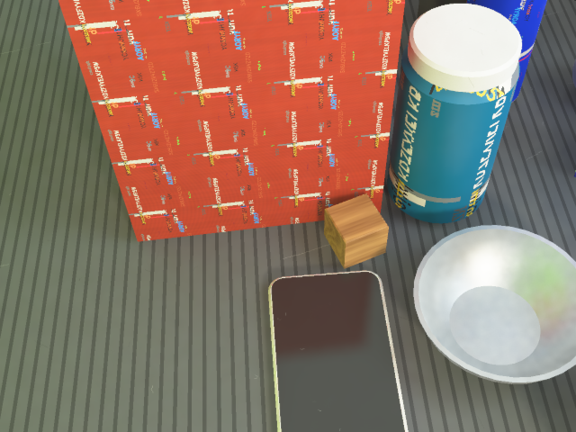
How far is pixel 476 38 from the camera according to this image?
1.386ft

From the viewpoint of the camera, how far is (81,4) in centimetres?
35.8

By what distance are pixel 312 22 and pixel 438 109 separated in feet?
0.308

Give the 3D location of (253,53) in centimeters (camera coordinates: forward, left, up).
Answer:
(39.4, 1.8, 8.5)

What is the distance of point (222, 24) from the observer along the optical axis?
0.377 m

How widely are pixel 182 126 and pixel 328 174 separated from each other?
0.338ft

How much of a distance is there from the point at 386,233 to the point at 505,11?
17.0 centimetres

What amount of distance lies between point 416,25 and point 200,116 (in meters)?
0.134

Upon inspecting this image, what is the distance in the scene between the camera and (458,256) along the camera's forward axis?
1.559 ft

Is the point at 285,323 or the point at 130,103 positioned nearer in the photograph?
the point at 130,103

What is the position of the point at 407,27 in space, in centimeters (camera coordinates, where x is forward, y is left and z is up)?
(64.1, -10.2, 16.1)

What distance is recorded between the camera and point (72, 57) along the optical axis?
0.630 metres

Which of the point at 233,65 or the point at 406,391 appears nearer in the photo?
the point at 233,65

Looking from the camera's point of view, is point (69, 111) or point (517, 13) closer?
point (517, 13)

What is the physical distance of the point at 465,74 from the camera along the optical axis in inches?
16.01

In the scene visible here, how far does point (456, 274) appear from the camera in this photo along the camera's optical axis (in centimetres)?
47.7

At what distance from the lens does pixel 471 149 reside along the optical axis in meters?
0.451
